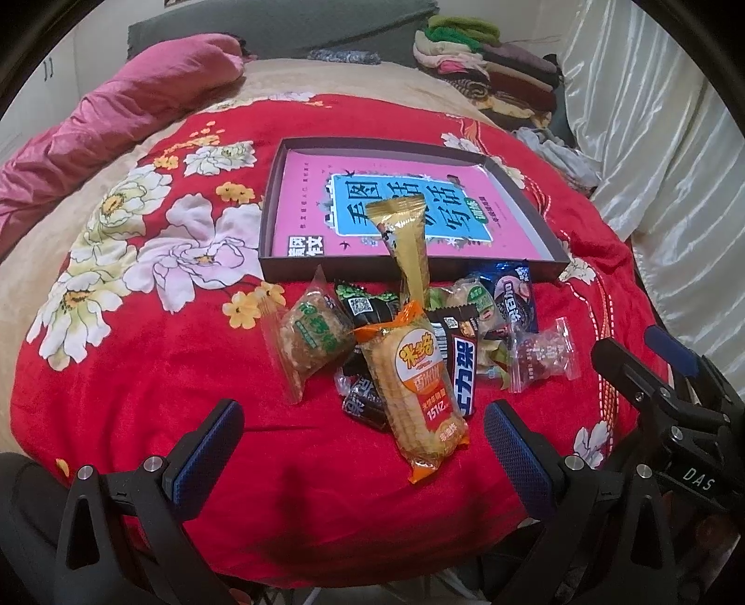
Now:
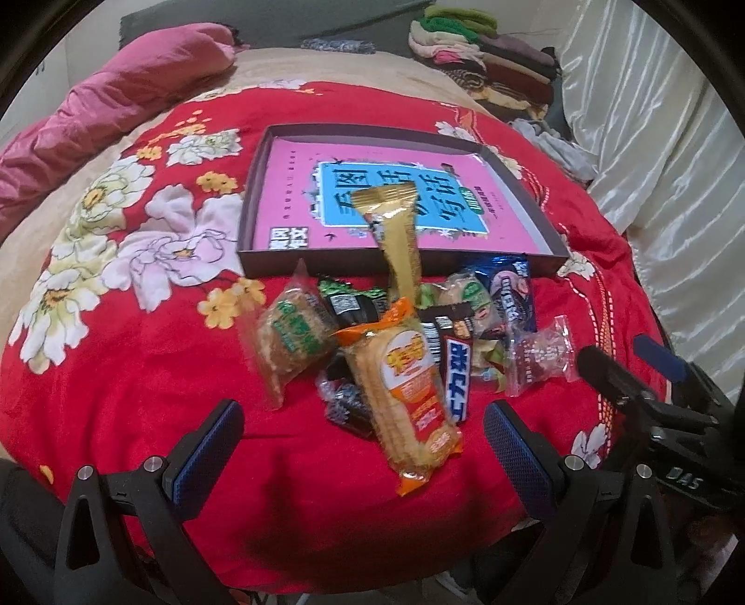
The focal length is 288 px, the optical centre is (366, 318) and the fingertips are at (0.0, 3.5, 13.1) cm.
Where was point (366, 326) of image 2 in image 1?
[381, 325]
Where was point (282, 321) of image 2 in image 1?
[304, 321]
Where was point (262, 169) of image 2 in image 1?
[278, 180]
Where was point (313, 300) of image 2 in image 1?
[331, 303]
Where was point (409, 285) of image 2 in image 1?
[419, 290]
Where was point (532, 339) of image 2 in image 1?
[534, 339]
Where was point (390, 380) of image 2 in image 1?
[403, 372]
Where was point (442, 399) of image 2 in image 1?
[449, 393]
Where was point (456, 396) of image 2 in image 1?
[462, 391]
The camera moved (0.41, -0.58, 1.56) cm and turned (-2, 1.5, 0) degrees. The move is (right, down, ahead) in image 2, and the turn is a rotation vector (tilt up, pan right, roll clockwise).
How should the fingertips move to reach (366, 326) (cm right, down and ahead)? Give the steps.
Match in image 1: (381, 325)
Lens distortion: small
With the camera's turn undone = (381, 325) rotated by (2, -1.5, 0) degrees = (373, 315)
Disparity in y = 315 − 326 = -11 px
Pixels from centre = 315 − 318 = -3 px
Depth = (focal length × move down − pixels from centre × move ahead) / disparity = (288 × (-0.58) − (-3) × 1.56) / (-11) = (-167.04 − (-4.68)) / (-11) = -162.36 / (-11) = 14.8 cm
Right of the camera = (x − centre x) × depth / focal length = (366 − 366) × 14.8 / 288 = 0.0 cm
Down from the camera = (y − centre y) × depth / focal length = (326 − 318) × 14.8 / 288 = 0.4 cm
Offset = (right, down, depth) − fingertips = (0.0, 0.4, 14.8) − (0.0, 3.5, 13.1) = (0.0, -3.1, 1.7) cm
Between the fingers? no
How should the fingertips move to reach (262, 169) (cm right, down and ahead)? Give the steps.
Match in image 1: (278, 180)
Lens distortion: too large to triangulate
Depth by eye ≈ 25.3 cm
Right of the camera ≈ -10.7 cm
Down from the camera ≈ -15.4 cm
Offset = (right, down, depth) − fingertips = (-10.7, -15.4, 25.3) − (0.0, 3.5, 13.1) = (-10.7, -18.9, 12.2) cm
Between the fingers? no
